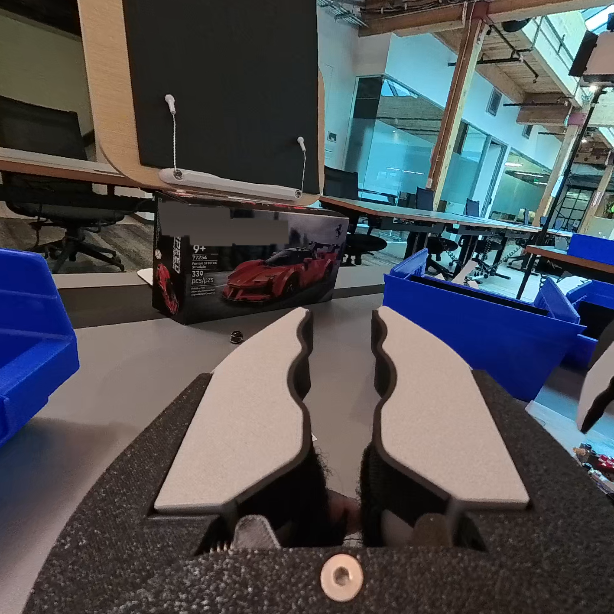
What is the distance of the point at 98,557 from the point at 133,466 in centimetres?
1.7

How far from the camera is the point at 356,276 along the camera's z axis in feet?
2.67

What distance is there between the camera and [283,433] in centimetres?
7.6

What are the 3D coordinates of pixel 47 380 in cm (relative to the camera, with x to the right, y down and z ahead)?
(-15.2, 4.5, 22.5)

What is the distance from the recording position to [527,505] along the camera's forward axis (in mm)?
56

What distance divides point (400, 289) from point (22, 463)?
1.128 ft

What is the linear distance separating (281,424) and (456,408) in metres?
0.04

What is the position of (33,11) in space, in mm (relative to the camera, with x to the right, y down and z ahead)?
(-3267, -3574, 5002)

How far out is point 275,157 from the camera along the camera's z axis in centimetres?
57.4

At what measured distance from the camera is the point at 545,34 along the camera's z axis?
15.825 feet

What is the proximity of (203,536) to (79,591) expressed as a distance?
18 millimetres

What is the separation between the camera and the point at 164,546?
57mm

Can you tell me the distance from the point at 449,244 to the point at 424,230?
3.756 feet

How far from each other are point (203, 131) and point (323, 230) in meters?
0.20

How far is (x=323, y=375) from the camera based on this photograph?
0.37 m

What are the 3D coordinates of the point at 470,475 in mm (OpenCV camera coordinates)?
(32, 33, 62)

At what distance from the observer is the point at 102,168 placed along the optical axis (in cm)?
172.9

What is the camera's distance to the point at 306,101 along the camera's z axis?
23.79 inches
